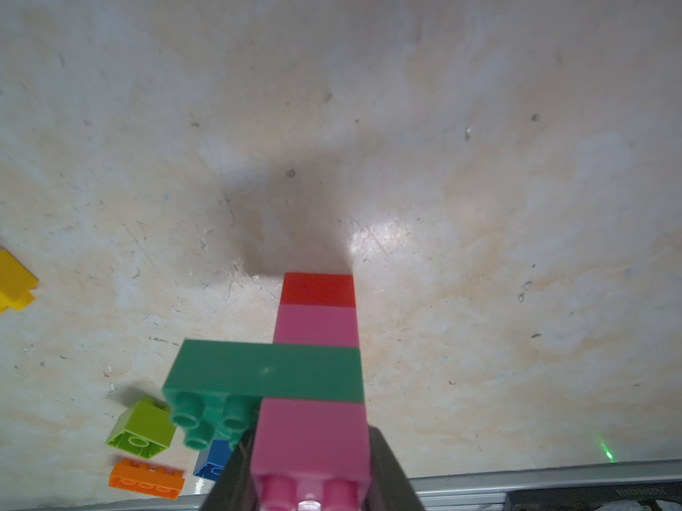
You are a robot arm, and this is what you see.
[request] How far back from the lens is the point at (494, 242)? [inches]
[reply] 5.3
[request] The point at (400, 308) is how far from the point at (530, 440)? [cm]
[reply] 23.1
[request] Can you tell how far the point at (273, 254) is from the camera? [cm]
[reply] 12.9
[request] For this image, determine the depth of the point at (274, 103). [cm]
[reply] 9.2
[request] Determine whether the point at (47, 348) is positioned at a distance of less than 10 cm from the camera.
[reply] no
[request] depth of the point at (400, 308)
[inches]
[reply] 6.3
